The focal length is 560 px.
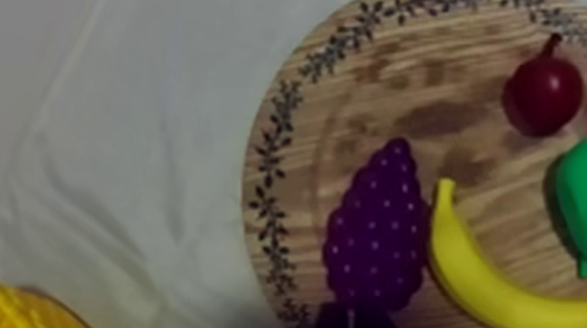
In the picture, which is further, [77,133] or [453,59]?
[77,133]

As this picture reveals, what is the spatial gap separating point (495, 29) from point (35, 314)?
40.1 centimetres

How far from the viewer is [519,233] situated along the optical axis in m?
0.367

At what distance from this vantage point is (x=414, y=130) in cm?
39.9

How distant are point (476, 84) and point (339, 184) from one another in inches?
4.91

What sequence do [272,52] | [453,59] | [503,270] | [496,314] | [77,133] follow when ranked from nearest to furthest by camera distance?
[496,314] < [503,270] < [453,59] < [272,52] < [77,133]

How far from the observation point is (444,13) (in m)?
0.396

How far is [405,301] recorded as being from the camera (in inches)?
13.89

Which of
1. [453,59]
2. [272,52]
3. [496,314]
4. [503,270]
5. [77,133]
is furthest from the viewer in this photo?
[77,133]

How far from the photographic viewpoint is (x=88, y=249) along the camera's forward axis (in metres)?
0.472

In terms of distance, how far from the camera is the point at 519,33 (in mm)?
378

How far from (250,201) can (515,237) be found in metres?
0.195

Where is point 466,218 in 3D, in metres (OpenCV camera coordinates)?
(0.121, 0.038, 0.380)

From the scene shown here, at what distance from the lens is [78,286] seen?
1.548 ft

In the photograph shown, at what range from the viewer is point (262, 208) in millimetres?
417

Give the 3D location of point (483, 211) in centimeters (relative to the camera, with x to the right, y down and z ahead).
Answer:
(13.3, 3.3, 37.7)

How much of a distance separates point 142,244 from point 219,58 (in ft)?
0.550

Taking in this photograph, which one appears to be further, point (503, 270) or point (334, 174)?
point (334, 174)

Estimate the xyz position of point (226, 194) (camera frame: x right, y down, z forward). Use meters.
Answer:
(-0.053, 0.024, 0.439)

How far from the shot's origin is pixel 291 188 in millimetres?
414

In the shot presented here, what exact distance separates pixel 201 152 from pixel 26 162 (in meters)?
0.197

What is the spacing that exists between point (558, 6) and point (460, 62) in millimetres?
88

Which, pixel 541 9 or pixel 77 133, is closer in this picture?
pixel 541 9
